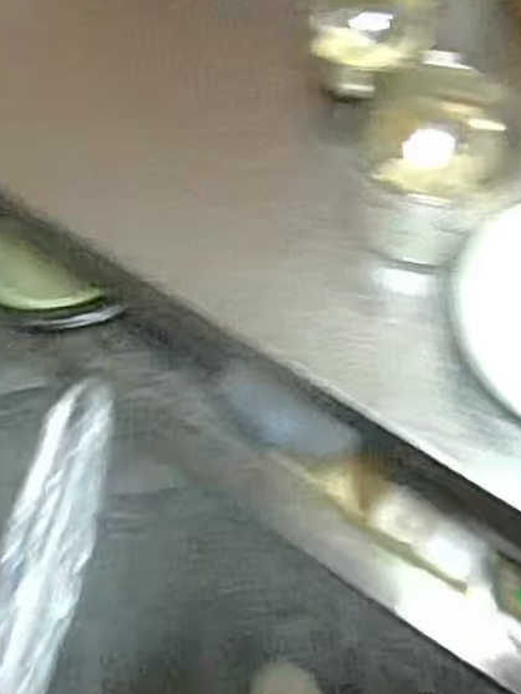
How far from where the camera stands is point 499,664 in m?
1.197

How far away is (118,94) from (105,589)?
690 millimetres

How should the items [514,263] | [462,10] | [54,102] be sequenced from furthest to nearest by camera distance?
[54,102] > [462,10] > [514,263]

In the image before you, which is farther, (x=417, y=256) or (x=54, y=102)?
(x=54, y=102)

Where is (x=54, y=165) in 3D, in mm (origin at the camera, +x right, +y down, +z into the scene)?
(-279, -247, 1148)

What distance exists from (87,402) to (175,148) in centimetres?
83.3

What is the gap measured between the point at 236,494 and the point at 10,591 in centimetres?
92.5

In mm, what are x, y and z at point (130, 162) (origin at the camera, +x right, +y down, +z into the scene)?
(-178, -256, 1161)

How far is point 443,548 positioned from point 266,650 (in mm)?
331

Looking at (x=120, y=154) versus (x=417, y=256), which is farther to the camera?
(x=120, y=154)

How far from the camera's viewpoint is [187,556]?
4.316 feet

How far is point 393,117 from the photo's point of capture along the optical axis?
69.4cm

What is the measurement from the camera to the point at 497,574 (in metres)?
1.130

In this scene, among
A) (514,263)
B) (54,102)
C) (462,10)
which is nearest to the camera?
(514,263)

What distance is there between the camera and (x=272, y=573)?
1.323 m

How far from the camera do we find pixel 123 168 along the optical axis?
116.2 centimetres

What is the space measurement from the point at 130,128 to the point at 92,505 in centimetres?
85.6

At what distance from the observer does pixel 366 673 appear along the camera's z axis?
50.65 inches

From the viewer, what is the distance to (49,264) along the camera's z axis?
123.8 cm

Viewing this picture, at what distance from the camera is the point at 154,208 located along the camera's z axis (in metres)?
1.186

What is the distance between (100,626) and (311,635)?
0.976 ft

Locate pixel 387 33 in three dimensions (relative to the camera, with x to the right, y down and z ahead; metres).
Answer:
(0.115, -0.283, 0.739)

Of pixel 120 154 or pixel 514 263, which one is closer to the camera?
pixel 514 263
